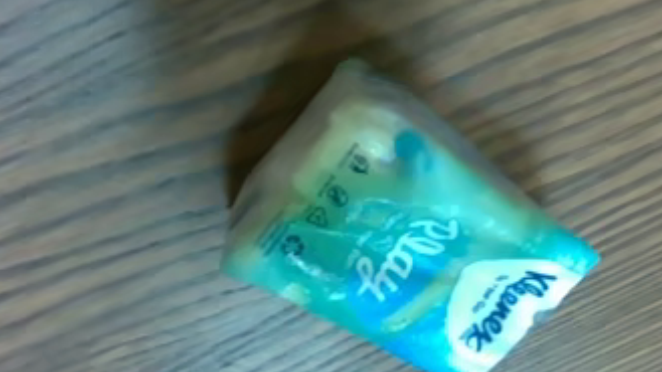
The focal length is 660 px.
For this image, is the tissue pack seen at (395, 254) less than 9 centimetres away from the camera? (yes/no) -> No
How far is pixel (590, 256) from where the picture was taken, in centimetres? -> Approx. 14.9 centimetres
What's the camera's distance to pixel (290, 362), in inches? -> Approx. 7.4 inches
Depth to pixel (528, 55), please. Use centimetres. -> Approx. 15.7 centimetres
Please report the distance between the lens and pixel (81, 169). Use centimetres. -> Approx. 15.8 centimetres
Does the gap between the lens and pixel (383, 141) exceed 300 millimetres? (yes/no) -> No
